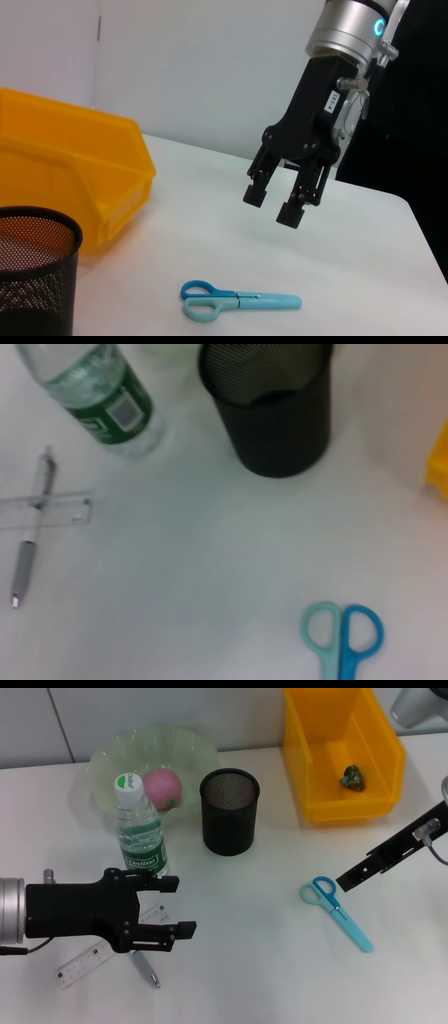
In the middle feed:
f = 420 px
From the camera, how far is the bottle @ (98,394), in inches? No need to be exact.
12 inches from the camera.

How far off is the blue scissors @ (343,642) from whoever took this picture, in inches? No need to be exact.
Somewhere near 11 inches.

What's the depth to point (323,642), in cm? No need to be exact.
I'd estimate 29 centimeters.

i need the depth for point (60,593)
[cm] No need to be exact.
It's about 35 centimeters away.

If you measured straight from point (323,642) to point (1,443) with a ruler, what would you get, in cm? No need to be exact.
Close to 35 centimeters.

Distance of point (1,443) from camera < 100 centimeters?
Yes

